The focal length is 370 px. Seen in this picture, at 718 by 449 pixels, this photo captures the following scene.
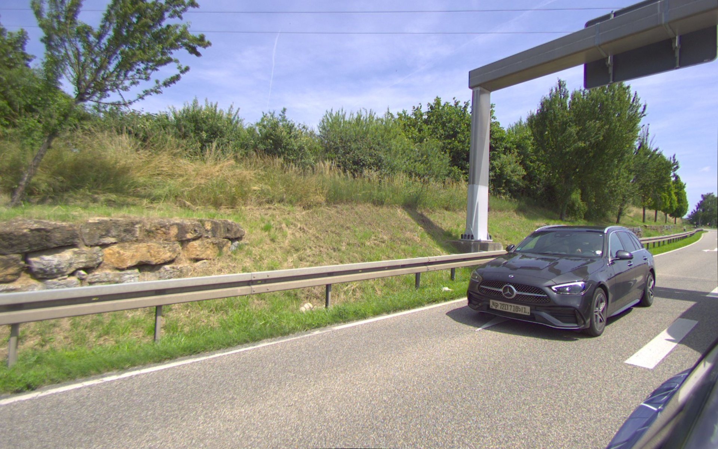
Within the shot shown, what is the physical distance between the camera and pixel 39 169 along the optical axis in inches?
314

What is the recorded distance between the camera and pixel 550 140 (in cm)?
2233

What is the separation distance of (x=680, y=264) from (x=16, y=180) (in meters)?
19.9

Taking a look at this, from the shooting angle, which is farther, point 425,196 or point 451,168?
point 451,168

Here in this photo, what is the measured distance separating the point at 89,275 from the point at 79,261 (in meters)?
0.28

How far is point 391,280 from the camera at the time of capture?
9174mm

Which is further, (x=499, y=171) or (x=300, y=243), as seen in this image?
(x=499, y=171)

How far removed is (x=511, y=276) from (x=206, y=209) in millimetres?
7288

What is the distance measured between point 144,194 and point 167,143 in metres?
2.84

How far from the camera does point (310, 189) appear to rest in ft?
37.8

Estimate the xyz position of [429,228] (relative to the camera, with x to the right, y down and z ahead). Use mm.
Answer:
(2736, 284, 13541)

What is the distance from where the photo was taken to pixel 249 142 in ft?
42.0

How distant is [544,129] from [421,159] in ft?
32.5

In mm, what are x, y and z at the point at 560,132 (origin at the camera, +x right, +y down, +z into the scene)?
(11316, -4613, 20343)

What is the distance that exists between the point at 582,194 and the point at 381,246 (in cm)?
1968

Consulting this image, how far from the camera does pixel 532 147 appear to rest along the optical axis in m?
26.9

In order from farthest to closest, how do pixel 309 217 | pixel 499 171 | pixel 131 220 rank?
pixel 499 171 → pixel 309 217 → pixel 131 220

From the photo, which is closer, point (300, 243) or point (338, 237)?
point (300, 243)

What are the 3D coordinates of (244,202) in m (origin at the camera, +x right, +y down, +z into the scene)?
(-3.05, -0.48, 10.37)

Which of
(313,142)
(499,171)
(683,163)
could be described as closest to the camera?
(313,142)

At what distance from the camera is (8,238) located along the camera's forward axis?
519 cm

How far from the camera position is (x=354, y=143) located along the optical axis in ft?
48.9

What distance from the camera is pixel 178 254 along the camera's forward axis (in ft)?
23.4
